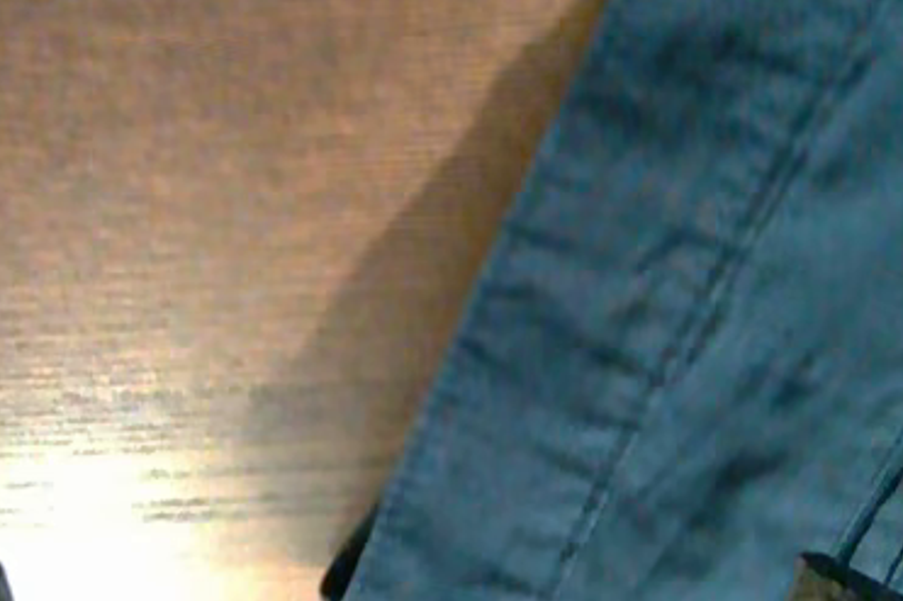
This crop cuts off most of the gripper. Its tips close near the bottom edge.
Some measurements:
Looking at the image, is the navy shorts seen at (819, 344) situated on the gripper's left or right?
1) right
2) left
1
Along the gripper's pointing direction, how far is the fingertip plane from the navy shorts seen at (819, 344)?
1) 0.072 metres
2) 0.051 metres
1
